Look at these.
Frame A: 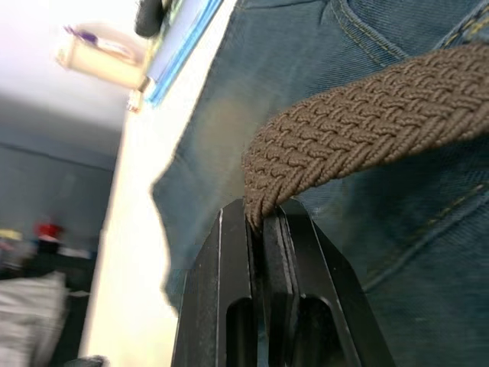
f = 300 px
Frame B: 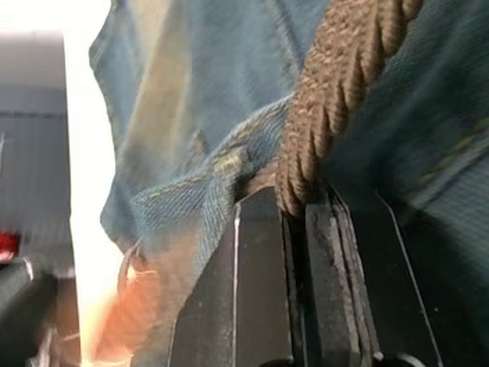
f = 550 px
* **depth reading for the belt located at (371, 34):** 6.8 cm
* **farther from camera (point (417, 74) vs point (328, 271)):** point (417, 74)
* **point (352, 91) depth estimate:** 7.2 cm
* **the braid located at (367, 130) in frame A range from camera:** 6.9 cm
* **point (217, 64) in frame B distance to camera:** 21.4 cm
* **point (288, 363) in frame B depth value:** 5.8 cm
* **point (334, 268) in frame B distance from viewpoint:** 6.7 cm
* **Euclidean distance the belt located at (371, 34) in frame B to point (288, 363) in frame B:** 4.1 cm
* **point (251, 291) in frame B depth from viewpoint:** 6.5 cm
